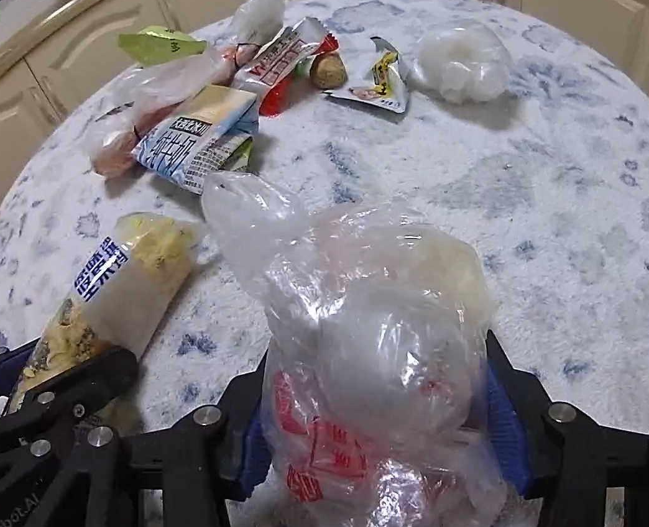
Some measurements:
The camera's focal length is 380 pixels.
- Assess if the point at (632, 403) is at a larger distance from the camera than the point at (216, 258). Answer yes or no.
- no
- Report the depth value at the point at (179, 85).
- 199 millimeters or so.
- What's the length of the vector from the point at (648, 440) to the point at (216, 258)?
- Looks like 171 millimeters.
